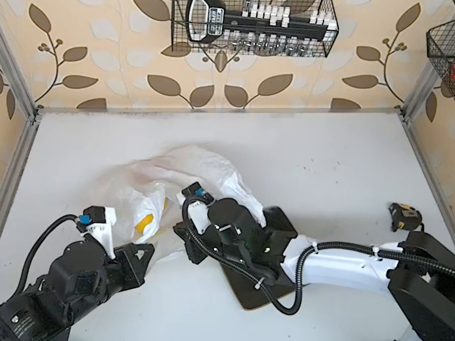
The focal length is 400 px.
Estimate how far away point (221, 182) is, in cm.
76.9
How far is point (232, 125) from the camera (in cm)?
125.7
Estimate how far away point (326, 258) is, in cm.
56.3
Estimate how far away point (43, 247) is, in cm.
68.0
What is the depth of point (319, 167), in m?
1.097
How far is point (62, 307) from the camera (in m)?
0.526
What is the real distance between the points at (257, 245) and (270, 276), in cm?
6.0
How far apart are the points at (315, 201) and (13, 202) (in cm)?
80.9
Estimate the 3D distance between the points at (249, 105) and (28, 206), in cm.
70.9
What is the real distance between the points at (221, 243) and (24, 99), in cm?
83.6
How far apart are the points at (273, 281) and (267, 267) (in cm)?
2.3
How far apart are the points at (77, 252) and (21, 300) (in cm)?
9.6
